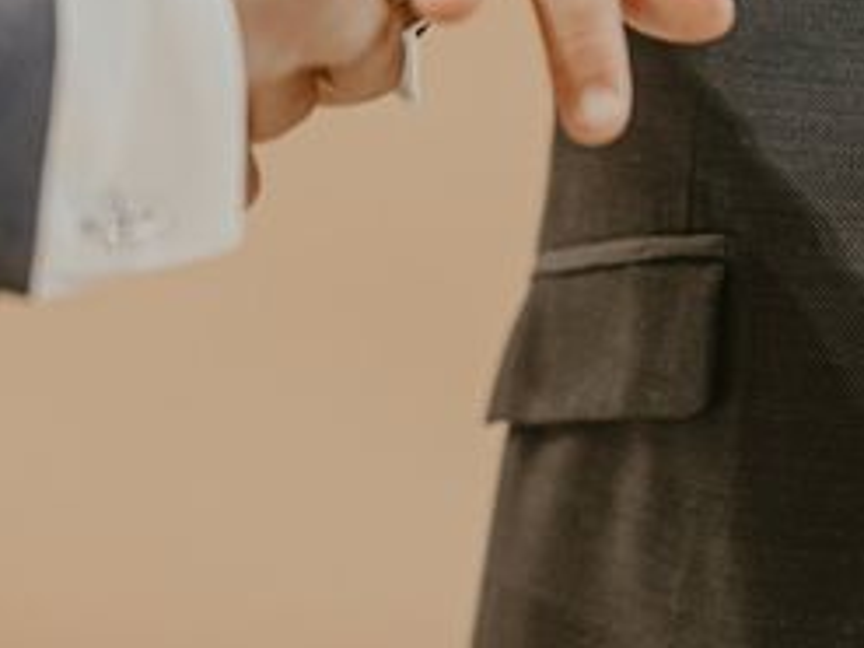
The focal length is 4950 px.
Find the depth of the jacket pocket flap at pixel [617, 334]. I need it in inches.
53.5 in
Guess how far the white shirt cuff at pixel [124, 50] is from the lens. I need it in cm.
105.7 cm
